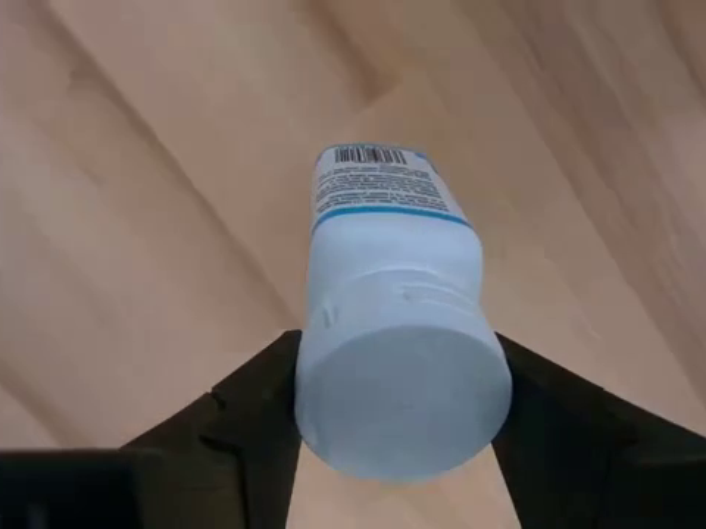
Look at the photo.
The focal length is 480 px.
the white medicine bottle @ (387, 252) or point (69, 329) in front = white medicine bottle @ (387, 252)
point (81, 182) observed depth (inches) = 7.7
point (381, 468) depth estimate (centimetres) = 8.4
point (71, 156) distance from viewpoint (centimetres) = 19.3
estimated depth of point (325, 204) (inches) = 4.3
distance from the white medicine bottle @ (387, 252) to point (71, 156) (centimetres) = 16.2
